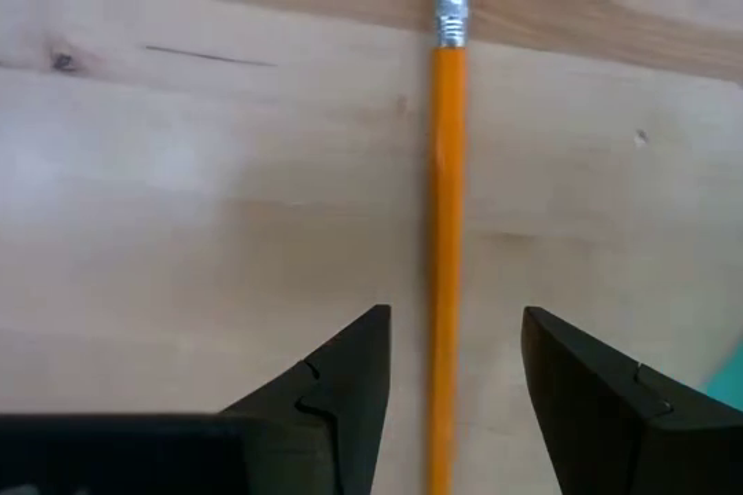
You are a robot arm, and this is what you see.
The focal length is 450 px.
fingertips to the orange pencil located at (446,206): 3.0 centimeters
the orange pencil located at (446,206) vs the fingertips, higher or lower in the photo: higher
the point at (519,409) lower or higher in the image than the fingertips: lower
